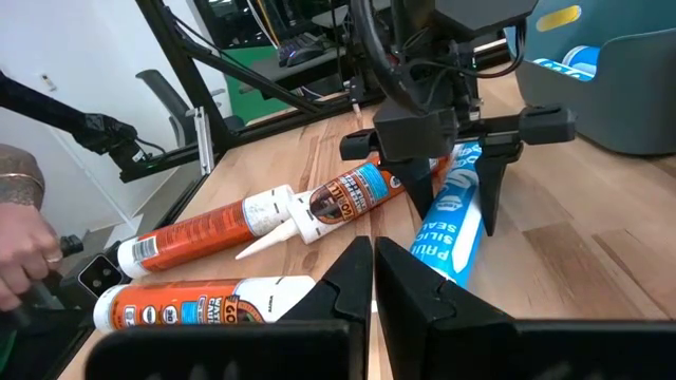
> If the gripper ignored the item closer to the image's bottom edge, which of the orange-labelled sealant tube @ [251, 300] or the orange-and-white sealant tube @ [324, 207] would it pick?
The orange-and-white sealant tube.
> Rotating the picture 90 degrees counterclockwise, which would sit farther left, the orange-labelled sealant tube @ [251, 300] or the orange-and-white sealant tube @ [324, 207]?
The orange-and-white sealant tube.
